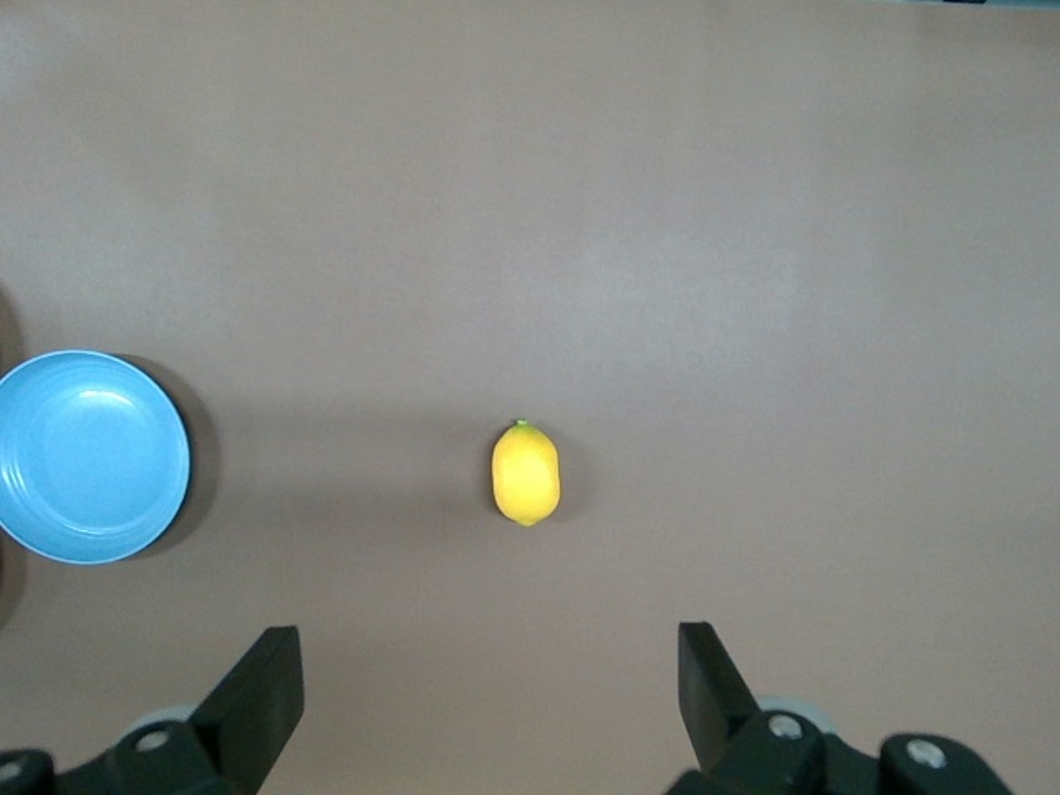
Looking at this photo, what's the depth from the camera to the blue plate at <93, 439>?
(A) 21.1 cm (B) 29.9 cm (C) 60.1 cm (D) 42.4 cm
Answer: C
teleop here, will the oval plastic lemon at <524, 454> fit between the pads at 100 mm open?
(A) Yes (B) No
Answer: A
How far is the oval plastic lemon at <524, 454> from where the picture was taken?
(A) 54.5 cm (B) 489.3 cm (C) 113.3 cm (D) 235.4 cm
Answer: A
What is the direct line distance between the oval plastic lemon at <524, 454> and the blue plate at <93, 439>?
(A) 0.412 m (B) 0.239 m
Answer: A
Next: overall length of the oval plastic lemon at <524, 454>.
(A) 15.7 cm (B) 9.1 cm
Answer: B
